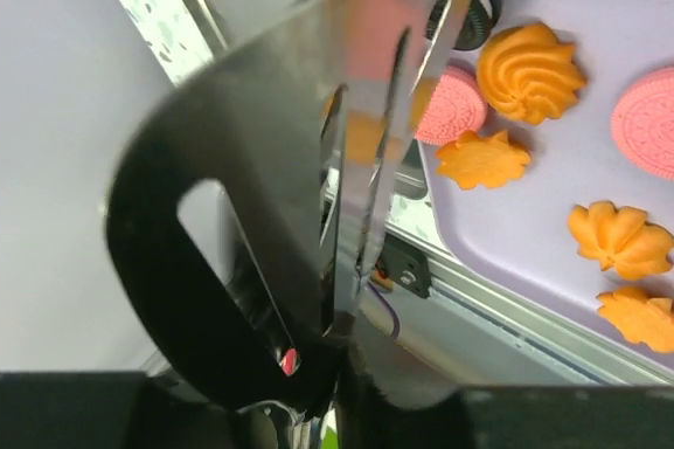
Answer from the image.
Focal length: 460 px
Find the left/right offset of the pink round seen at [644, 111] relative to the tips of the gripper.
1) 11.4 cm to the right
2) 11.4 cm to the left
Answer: 1
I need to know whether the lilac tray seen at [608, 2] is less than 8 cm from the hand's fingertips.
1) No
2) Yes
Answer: 1
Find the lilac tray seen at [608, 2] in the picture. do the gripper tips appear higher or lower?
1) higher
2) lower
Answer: 2
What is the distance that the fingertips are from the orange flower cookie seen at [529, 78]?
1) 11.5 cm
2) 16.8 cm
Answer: 1
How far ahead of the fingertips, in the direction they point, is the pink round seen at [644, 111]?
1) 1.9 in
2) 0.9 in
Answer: 1
